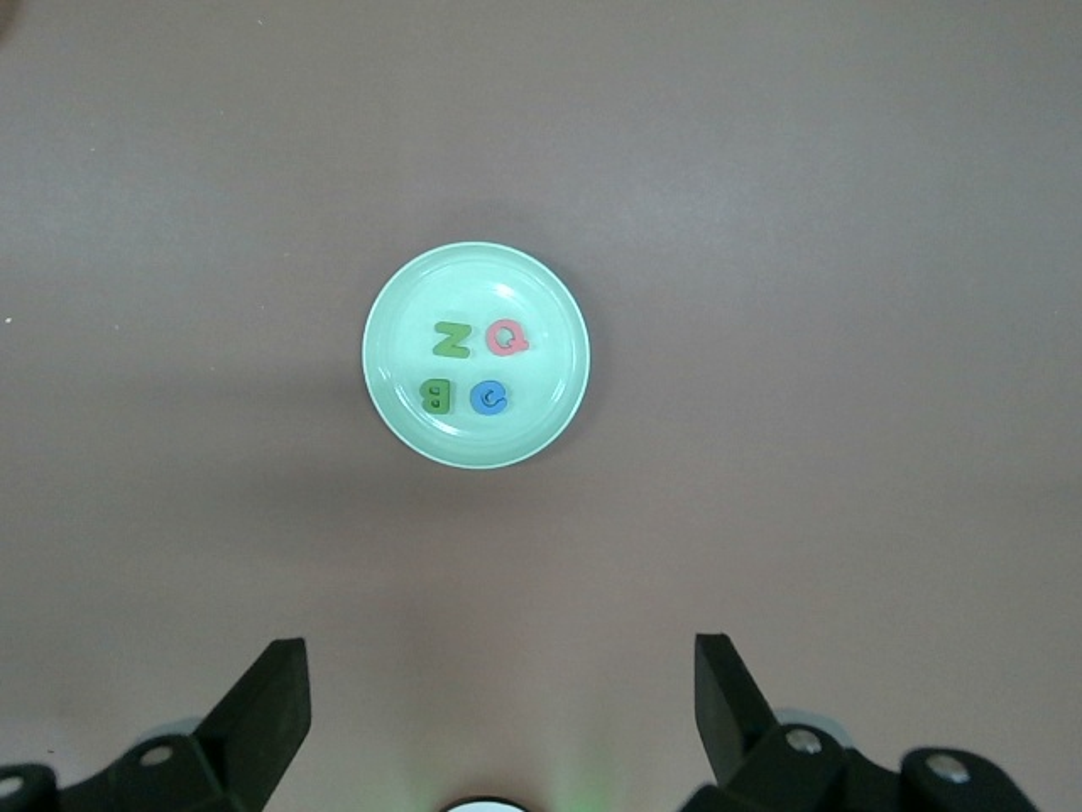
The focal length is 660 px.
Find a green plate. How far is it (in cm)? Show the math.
Location: (475, 354)
Endpoints: (362, 355), (589, 355)
Apparent size = 589 - 362 = 227 px
Actual size ≈ 19.8 cm
Depth = focal length · actual size / apparent size = 660 · 19.8 / 227 = 57.6 cm
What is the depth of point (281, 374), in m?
0.60
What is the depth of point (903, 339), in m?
0.58
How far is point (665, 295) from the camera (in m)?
0.58
